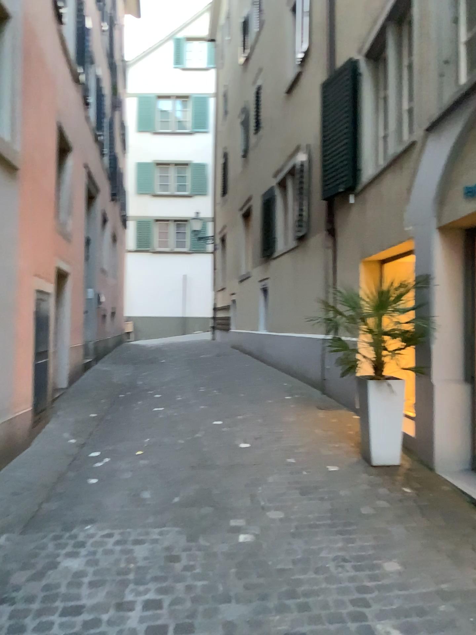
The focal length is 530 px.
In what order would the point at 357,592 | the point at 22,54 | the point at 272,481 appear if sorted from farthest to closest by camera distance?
the point at 22,54, the point at 272,481, the point at 357,592

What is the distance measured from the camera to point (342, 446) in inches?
189

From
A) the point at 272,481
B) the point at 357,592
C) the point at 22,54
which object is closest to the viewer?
the point at 357,592

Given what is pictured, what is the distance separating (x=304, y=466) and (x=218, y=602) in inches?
78.7

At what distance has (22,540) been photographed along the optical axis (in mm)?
2945

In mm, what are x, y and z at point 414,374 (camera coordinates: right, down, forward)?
(1511, 546, 4504)

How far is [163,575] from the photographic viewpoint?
261cm

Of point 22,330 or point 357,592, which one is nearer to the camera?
point 357,592

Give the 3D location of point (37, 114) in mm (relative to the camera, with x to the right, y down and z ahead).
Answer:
(-1739, -1709, 4590)

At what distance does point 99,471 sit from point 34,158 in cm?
266

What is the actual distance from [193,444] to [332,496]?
1570 millimetres

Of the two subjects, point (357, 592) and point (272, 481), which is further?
point (272, 481)

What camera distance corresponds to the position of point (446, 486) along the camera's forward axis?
3.84 m

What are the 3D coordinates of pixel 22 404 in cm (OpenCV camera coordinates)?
(-181, 79, 444)

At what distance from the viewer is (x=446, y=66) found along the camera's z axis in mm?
4242

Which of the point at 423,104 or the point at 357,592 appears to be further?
the point at 423,104

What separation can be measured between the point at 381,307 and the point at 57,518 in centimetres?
280

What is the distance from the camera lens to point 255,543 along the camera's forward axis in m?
2.96

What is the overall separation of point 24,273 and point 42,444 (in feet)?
5.09

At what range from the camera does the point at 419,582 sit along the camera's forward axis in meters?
2.53

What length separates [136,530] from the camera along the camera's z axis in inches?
122

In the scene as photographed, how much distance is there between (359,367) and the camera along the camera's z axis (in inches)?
174

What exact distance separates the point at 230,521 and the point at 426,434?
1957 mm
